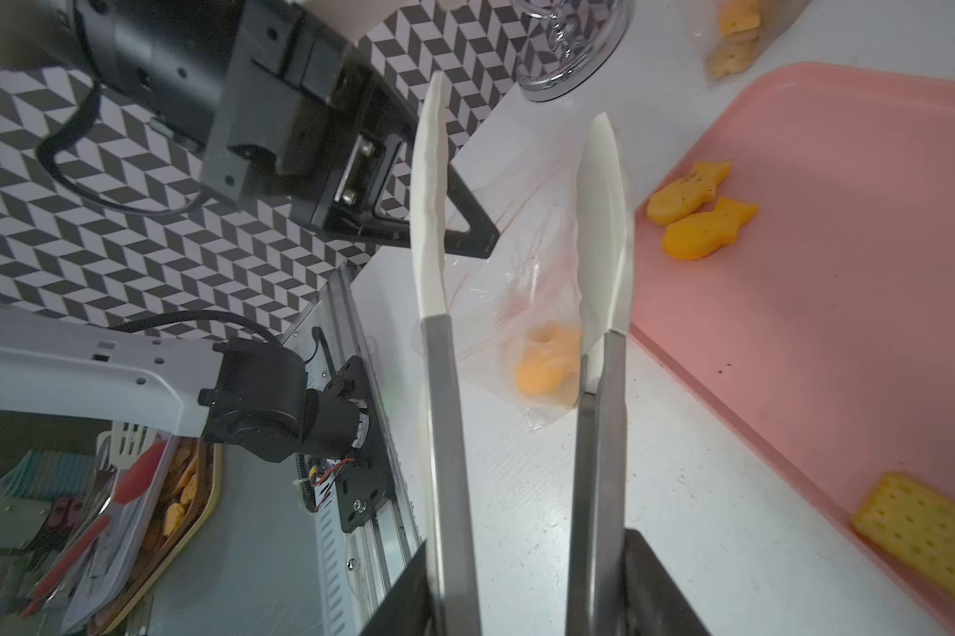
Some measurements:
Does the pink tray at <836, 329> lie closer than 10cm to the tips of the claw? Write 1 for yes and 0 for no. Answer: 0
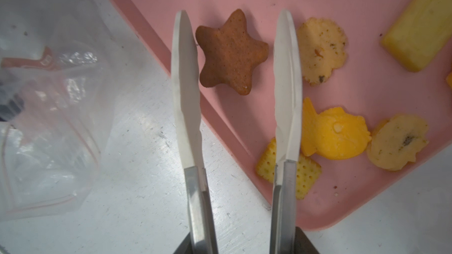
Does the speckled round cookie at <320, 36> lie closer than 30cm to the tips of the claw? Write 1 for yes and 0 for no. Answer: 1
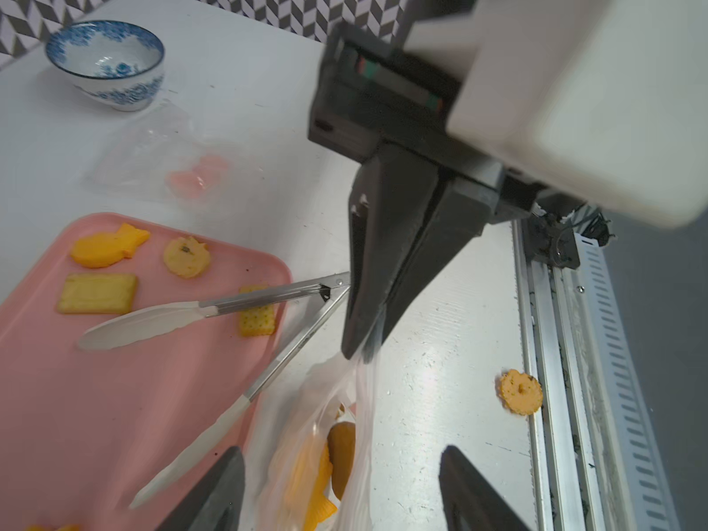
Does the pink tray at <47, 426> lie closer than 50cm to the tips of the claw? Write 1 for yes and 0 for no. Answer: 1
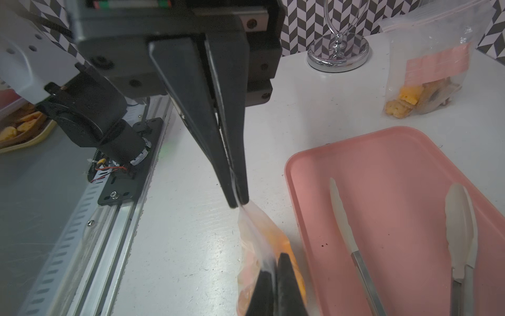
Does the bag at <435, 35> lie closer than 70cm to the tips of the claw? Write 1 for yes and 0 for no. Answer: 1
